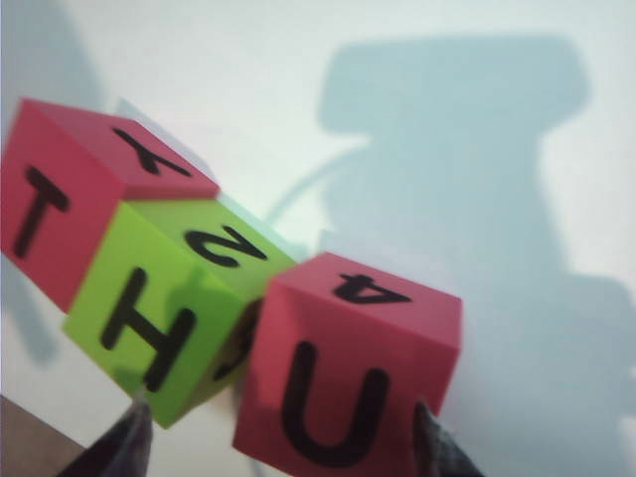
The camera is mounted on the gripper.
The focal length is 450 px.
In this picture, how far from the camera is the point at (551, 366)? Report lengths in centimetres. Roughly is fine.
I'd estimate 15 centimetres.

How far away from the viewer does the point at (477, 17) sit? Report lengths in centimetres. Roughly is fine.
About 14 centimetres from the camera.

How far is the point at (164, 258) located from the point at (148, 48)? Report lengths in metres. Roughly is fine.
It comes to 0.10 metres.

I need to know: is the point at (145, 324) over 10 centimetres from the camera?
Yes.

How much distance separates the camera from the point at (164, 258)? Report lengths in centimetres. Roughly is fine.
13 centimetres from the camera.

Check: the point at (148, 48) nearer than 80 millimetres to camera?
No.

